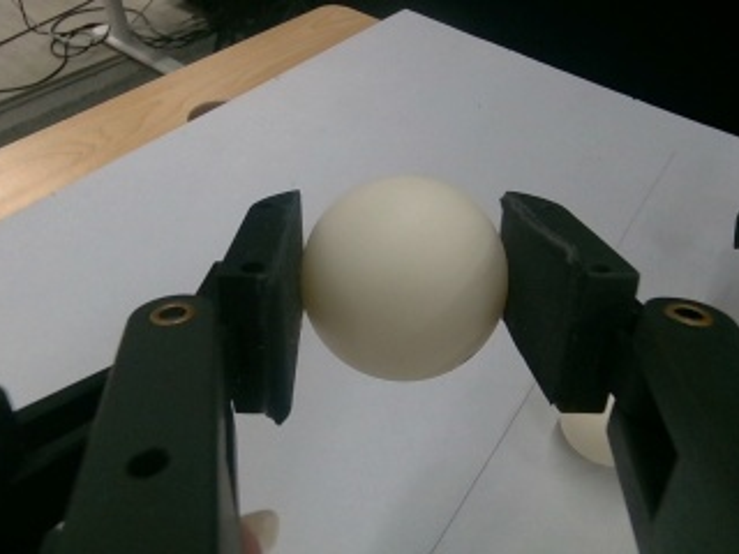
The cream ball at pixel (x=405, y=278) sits 10 cm from the camera.
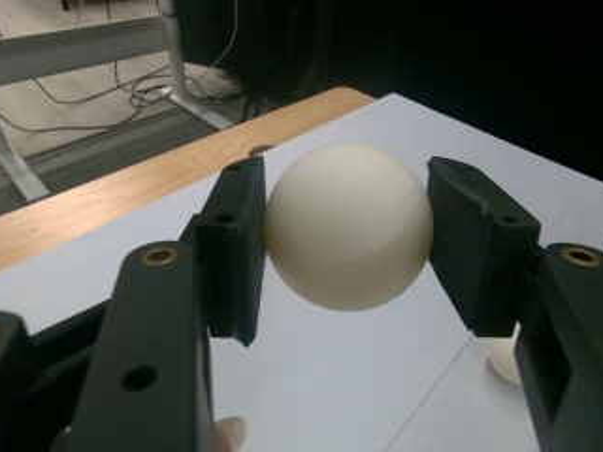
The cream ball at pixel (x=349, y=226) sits 10 cm from the camera.
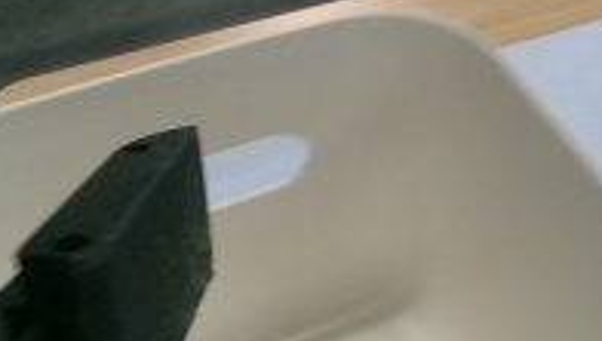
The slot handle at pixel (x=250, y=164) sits 35 cm from the camera.
